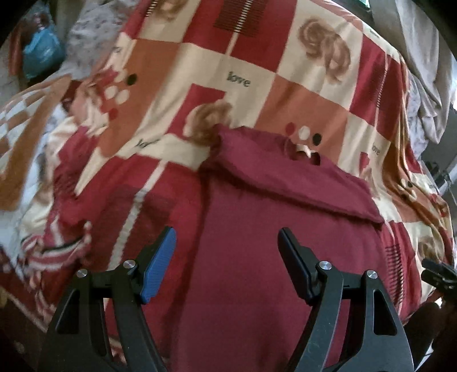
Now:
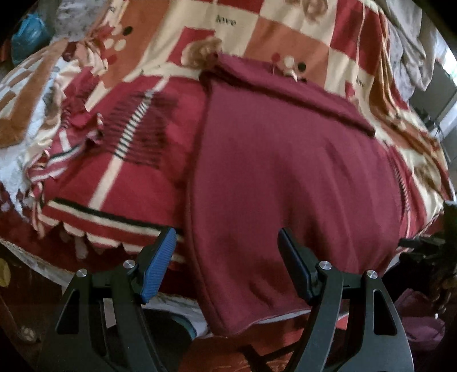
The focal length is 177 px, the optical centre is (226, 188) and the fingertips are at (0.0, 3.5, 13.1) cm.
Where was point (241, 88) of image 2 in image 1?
[244, 192]
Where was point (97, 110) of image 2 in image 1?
[89, 198]
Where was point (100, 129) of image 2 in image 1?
[87, 249]
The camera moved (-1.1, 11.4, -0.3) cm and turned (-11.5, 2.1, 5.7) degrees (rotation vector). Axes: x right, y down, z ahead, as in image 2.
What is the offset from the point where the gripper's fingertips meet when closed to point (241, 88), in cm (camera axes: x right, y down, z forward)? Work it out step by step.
Match in image 1: (244, 192)
Lens distortion: too large to triangulate
Depth by eye ≈ 25.5 cm
Right of the camera ≈ 2.5 cm
Down from the camera ≈ -16.2 cm
From the fingertips = (right, down, depth) - fingertips = (2.5, -16.2, 25.5) - (0.0, 3.5, 13.1) = (2.5, -19.7, 12.4) cm
Between the fingers? no
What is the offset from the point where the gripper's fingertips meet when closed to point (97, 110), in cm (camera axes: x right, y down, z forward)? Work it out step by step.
Match in image 1: (89, 198)
Lens distortion: too large to triangulate
Depth by eye ≈ 19.6 cm
Right of the camera ≈ -19.4 cm
Down from the camera ≈ -11.7 cm
From the fingertips = (right, down, depth) - fingertips = (-19.4, -11.7, 19.6) - (0.0, 3.5, 13.1) = (-19.4, -15.2, 6.5) cm
Between the fingers? no
